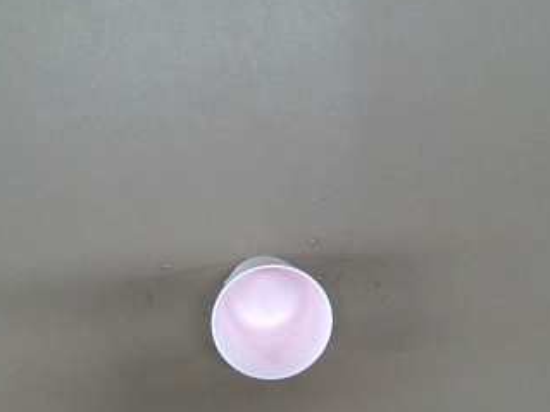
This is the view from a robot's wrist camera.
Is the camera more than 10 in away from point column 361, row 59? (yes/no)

yes

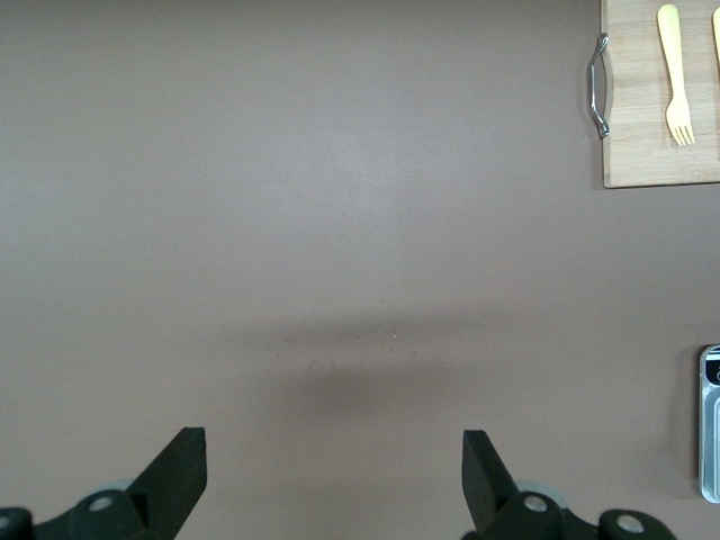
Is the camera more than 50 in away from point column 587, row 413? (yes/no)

no

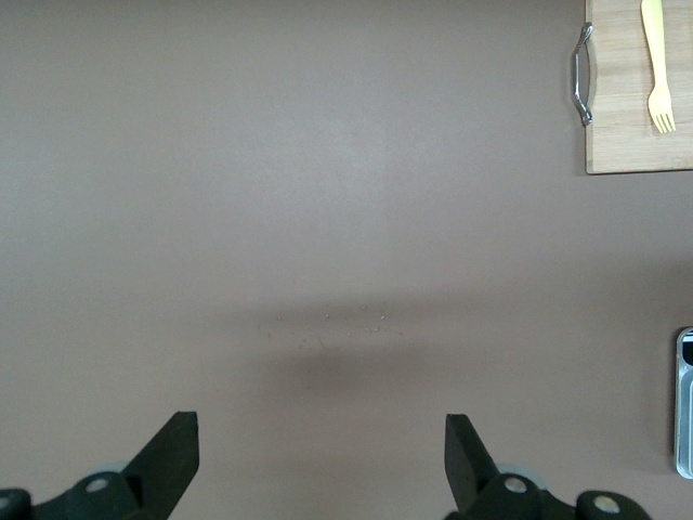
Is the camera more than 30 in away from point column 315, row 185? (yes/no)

no

